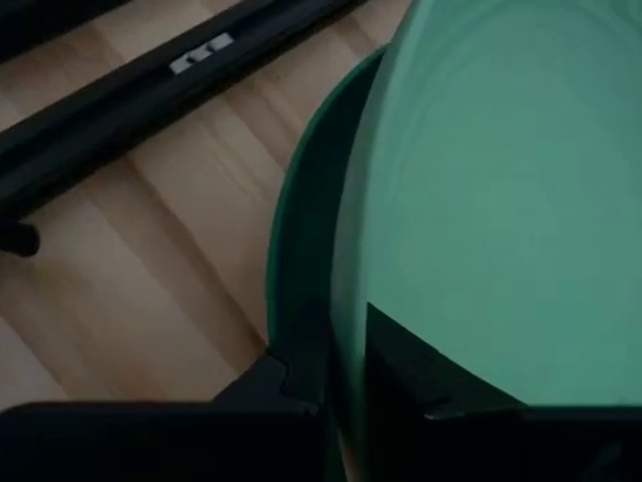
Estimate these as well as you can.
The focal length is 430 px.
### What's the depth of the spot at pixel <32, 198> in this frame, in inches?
about 5.8 inches

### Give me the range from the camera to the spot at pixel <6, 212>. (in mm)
about 142 millimeters

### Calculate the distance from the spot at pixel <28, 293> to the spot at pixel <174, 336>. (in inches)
about 2.1 inches

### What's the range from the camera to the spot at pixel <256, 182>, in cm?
about 18.6 centimeters

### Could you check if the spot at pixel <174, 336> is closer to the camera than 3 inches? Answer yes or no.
no

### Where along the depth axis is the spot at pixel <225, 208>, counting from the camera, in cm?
about 18.0 centimeters

